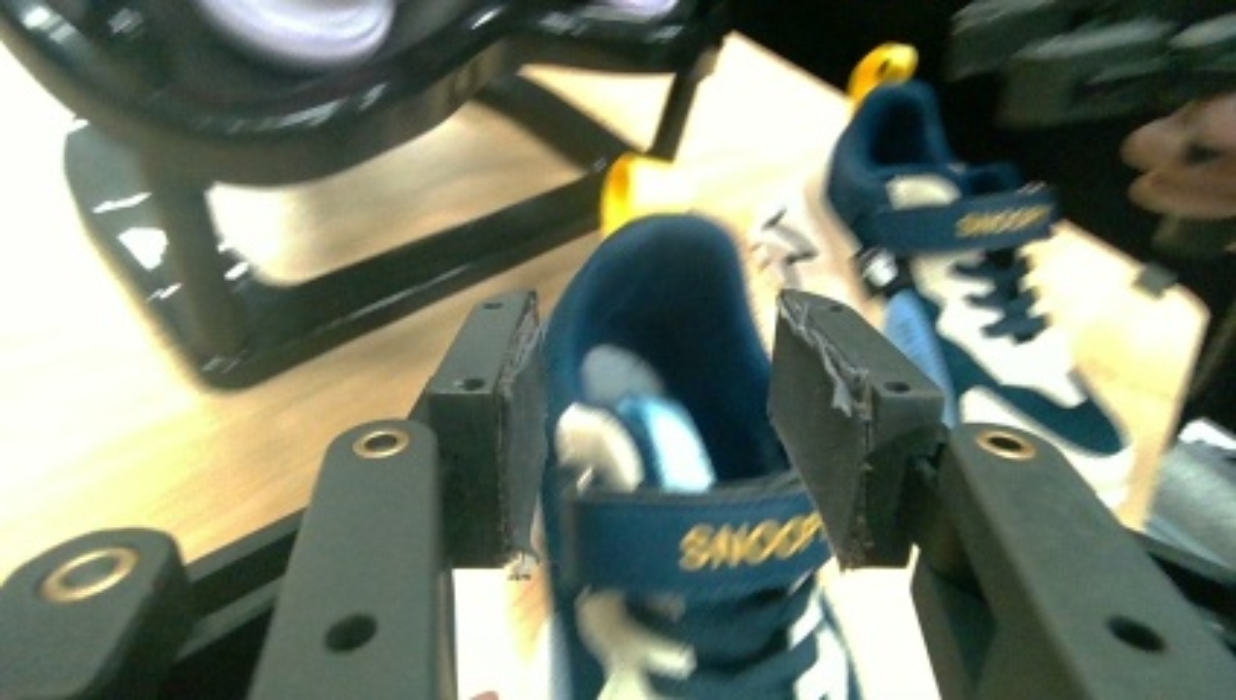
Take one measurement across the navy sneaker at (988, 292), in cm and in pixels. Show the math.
Actual span ~ 19.2 cm
Endpoints: (858, 113), (1127, 483)
Span in pixels = sqrt((1127 - 858)**2 + (483 - 113)**2) = 457 px
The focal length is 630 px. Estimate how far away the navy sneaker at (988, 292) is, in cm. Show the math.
Distance from the camera = focal length * actual span / span in pixels = 630 * 19.2 / 457 = 26.5 cm
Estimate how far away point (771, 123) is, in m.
0.489
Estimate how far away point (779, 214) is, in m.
0.347
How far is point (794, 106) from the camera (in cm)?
52.3
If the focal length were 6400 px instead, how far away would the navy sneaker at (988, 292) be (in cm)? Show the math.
Distance from the camera = focal length * actual span / span in pixels = 6400 * 19.2 / 457 = 268.9 cm
